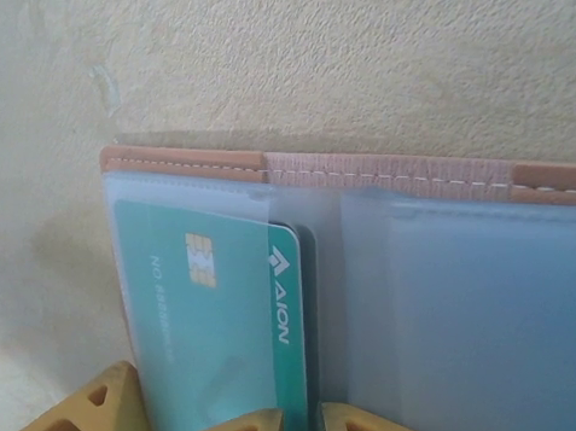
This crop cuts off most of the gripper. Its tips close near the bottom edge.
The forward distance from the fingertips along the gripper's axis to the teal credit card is 16mm.
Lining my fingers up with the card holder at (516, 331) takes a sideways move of 31mm right.
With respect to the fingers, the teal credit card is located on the left.
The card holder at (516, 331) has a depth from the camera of 69mm.
